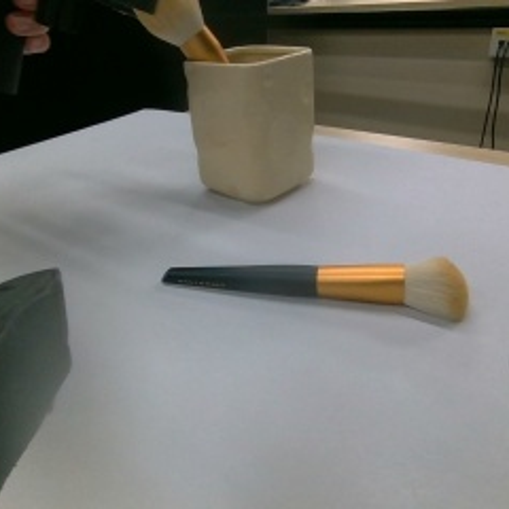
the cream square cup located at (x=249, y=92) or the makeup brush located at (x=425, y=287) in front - The makeup brush
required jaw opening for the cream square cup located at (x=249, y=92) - 97 millimeters
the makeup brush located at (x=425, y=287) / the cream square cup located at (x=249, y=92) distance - 181 millimeters
